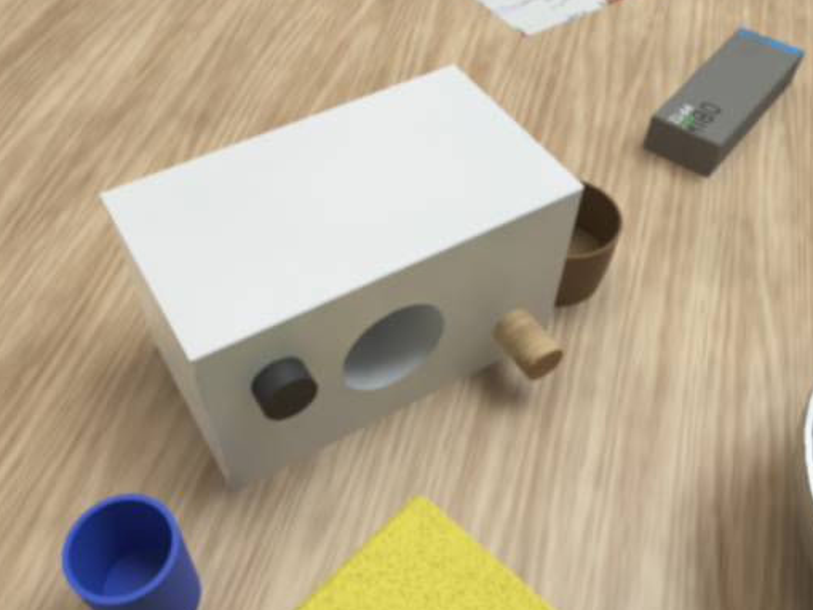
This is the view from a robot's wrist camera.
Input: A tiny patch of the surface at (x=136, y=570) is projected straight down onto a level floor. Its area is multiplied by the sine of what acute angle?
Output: 90°
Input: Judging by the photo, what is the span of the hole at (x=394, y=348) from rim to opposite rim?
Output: 3.9 cm
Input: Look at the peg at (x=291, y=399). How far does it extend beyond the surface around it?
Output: 0.9 cm
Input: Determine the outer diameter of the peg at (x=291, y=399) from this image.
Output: 1.8 cm
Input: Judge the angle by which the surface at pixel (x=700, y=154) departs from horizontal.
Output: 90°
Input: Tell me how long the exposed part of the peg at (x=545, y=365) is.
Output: 2.1 cm
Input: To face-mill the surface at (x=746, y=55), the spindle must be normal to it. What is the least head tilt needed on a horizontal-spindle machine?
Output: 90°
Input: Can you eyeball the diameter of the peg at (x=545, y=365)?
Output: 1.5 cm
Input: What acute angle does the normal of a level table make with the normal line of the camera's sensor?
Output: 39°
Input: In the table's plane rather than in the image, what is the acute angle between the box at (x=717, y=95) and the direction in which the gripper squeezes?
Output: 51°
